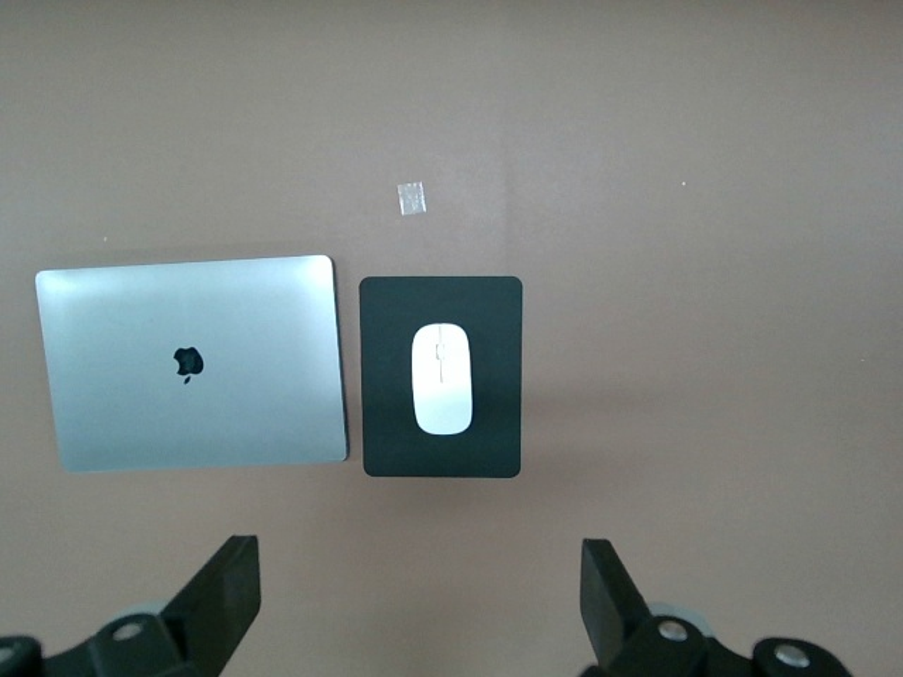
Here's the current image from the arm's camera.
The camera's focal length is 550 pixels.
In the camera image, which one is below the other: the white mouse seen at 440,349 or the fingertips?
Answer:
The fingertips
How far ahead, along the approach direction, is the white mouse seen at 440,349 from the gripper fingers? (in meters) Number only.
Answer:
0.37
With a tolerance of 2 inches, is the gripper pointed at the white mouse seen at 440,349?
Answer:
Yes
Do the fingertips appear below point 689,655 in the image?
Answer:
No
